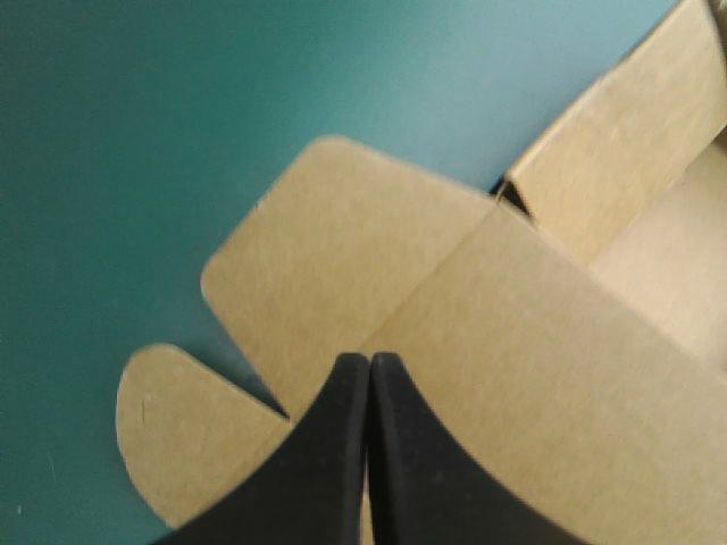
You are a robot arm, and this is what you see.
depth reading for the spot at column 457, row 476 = 7.5 centimetres
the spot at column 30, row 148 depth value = 39.1 centimetres
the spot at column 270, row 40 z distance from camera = 42.8 centimetres
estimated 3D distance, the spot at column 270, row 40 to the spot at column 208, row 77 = 5.6 centimetres
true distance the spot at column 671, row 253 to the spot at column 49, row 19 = 47.5 centimetres
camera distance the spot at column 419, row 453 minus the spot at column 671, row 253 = -31.3 centimetres
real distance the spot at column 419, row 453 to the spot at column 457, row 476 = 0.7 centimetres
